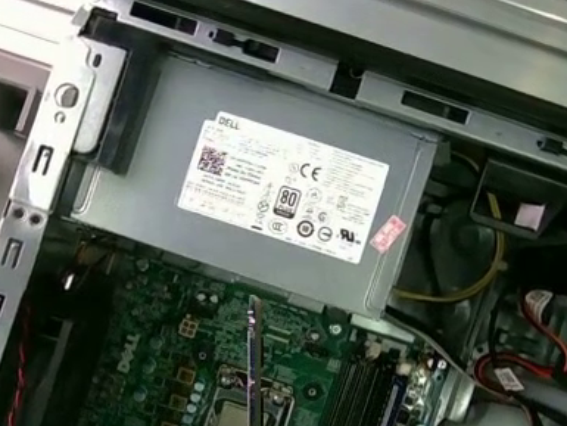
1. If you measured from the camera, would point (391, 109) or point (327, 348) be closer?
point (391, 109)
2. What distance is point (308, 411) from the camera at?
approx. 14.7 inches
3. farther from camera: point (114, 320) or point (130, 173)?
point (114, 320)
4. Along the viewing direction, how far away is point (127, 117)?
approx. 9.2 inches
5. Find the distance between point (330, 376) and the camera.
approx. 14.8 inches
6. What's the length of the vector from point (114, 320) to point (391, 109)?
approx. 8.9 inches
